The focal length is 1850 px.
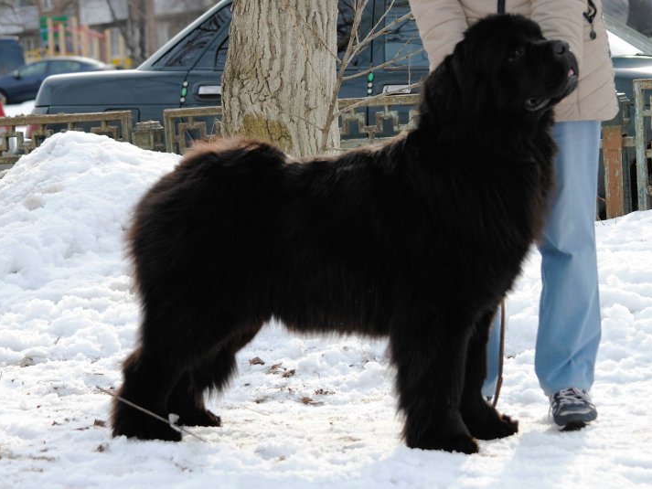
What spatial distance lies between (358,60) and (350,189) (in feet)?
32.7

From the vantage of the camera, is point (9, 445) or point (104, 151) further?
point (104, 151)

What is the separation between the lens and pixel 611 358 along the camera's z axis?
31.2 feet

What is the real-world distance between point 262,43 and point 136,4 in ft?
213

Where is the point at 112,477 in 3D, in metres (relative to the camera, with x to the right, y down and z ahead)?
(-0.73, 0.80, 6.34)

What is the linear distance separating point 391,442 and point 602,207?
8.83m

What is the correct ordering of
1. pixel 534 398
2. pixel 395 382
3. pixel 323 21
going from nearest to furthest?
pixel 395 382
pixel 534 398
pixel 323 21

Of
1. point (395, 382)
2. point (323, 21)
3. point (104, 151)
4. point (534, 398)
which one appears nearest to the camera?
point (395, 382)

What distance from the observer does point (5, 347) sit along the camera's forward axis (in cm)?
1039

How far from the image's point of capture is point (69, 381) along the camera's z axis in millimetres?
9390

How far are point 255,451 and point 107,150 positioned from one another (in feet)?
26.8

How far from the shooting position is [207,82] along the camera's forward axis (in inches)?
680

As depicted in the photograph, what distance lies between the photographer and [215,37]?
1757 centimetres

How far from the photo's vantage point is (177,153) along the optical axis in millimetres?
16374

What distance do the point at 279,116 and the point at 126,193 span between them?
7.12ft

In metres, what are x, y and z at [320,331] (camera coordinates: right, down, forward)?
(-0.02, 0.34, 7.36)

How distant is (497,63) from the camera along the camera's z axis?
263 inches

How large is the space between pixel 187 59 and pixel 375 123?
2.33 m

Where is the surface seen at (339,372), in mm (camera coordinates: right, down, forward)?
(73, 678, 9815)

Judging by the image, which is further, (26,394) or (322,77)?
(322,77)

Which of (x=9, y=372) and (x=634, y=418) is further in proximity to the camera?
(x=9, y=372)

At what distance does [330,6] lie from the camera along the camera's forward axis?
12.4 m

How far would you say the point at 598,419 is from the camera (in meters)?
7.76
